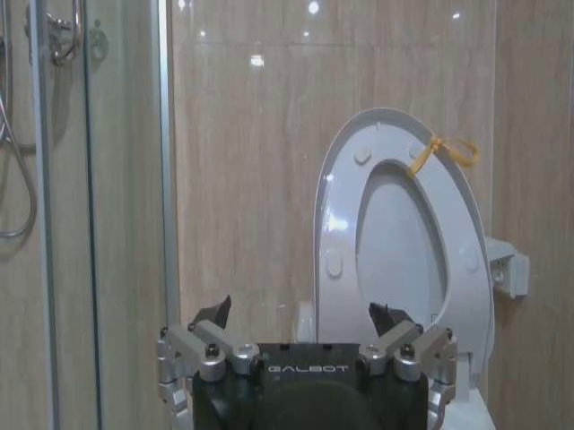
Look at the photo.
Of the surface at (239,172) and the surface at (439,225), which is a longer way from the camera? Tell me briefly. the surface at (239,172)
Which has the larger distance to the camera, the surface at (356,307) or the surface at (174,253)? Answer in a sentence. The surface at (174,253) is further away.
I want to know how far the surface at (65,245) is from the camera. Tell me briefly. 0.526 m.
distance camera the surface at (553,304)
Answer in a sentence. I'd estimate 0.790 m.
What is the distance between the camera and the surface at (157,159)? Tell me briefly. 0.902 m, roughly.
